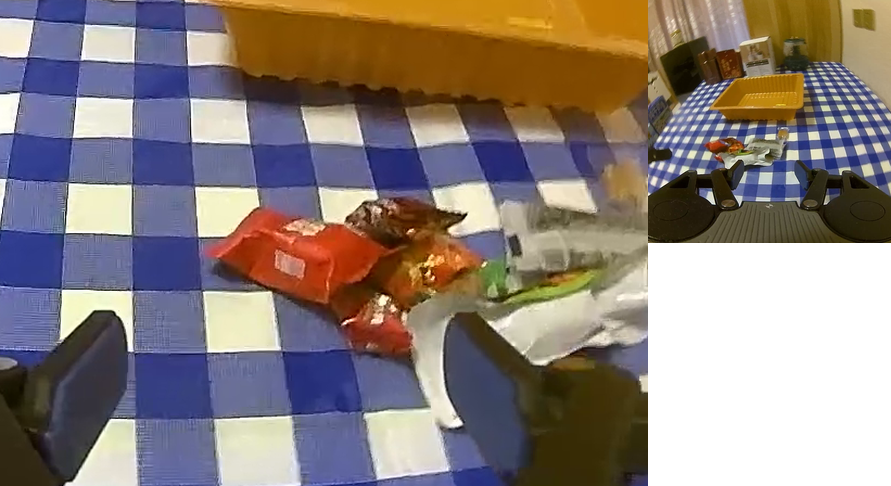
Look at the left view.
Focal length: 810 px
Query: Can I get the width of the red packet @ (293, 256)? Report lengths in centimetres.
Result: 3.1 cm.
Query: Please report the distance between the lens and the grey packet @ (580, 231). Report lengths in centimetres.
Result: 33.4 cm.
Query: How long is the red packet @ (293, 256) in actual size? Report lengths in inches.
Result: 2.1 in.
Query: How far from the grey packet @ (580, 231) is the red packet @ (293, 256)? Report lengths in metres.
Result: 0.128 m.
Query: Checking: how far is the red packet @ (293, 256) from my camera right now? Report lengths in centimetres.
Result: 30.3 cm.
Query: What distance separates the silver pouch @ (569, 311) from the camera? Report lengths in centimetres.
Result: 30.0 cm.
